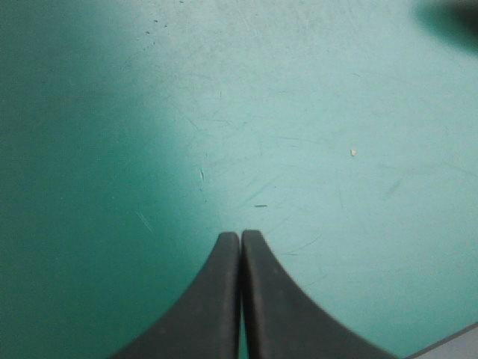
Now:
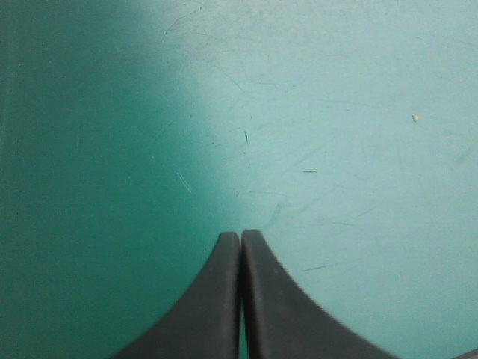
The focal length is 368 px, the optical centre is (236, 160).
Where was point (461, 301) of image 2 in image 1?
[391, 319]
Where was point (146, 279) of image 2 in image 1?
[113, 317]
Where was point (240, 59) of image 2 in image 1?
[194, 96]
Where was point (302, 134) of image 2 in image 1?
[253, 170]
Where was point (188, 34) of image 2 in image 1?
[143, 70]
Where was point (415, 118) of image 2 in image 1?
[353, 153]
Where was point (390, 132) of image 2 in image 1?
[331, 166]
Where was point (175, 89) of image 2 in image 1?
[133, 127]
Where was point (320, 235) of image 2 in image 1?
hidden
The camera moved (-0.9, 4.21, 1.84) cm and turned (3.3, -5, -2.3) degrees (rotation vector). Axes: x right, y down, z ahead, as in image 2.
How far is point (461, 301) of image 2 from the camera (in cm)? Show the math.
In image 1: (391, 319)
Lens distortion: small
Without the rotation = (391, 319) rotated by (-3.3, 5, 2.3) degrees = (428, 360)
Parallax in y = 360 - 301 = 59 px
Pixels from centre = 360 - 160 = 200 px
Depth = (focal length * move down - pixels from centre * move ahead) / parallax = (368 * 4.21 - 200 * 1.84) / 59 = (1549.28 - 368) / 59 = 1181.28 / 59 = 20.0 cm
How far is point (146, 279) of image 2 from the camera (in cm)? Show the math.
In image 1: (113, 317)
Lens distortion: small
Without the rotation = (113, 317) rotated by (-3.3, 5, 2.3) degrees = (139, 334)
Parallax in y = 334 - 279 = 55 px
Pixels from centre = 334 - 160 = 174 px
Depth = (focal length * move down - pixels from centre * move ahead) / parallax = (368 * 4.21 - 174 * 1.84) / 55 = (1549.28 - 320.16) / 55 = 1229.12 / 55 = 22.3 cm
